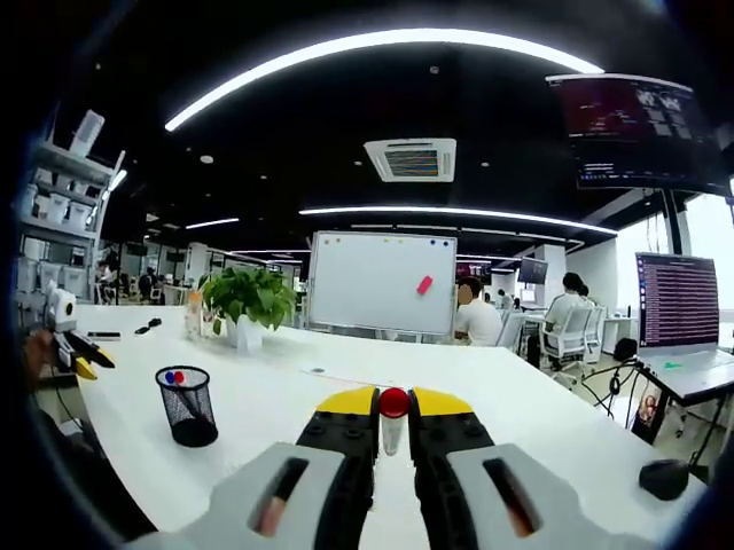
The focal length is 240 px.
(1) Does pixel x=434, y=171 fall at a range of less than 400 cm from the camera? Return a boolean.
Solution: true
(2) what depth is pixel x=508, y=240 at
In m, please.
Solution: 4.930 m
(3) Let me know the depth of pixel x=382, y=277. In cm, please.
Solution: 147.4 cm
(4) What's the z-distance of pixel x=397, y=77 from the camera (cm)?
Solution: 145.7 cm
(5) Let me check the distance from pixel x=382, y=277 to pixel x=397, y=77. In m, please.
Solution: 1.643 m
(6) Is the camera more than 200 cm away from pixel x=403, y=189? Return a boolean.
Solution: true
